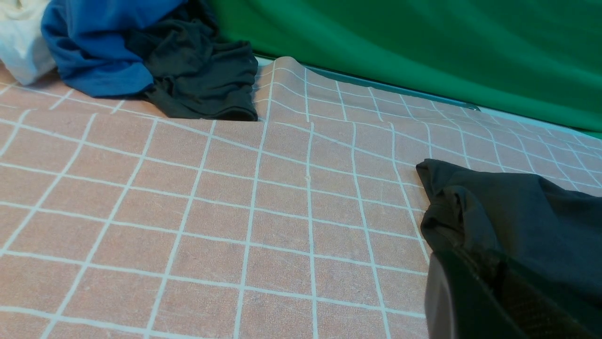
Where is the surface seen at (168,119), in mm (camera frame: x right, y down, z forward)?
(-127, -52, 402)

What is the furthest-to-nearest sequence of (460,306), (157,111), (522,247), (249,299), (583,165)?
(583,165), (157,111), (522,247), (249,299), (460,306)

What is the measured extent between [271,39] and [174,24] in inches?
6.81

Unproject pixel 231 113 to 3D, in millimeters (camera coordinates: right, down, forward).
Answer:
(-73, -62, 433)

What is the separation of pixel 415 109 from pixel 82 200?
444 mm

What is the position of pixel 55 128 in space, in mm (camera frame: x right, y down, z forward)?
(-208, -39, 359)

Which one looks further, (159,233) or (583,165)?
(583,165)

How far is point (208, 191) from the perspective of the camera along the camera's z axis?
34.5 centimetres

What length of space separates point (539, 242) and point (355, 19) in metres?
0.403

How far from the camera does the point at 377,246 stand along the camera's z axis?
342 millimetres

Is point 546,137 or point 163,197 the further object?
point 546,137

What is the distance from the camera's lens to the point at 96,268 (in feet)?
0.857

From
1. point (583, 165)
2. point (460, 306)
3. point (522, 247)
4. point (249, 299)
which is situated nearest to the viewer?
point (460, 306)

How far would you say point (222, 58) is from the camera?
1.743 ft

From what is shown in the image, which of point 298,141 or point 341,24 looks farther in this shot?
point 341,24

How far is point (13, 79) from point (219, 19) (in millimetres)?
280

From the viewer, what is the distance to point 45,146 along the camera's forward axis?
0.340m

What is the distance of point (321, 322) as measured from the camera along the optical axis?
0.269m

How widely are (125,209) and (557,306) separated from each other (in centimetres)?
28.3

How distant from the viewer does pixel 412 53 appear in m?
0.638

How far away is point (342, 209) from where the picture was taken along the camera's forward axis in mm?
370

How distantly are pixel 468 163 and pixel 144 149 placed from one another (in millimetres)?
357

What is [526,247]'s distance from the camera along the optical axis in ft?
1.061
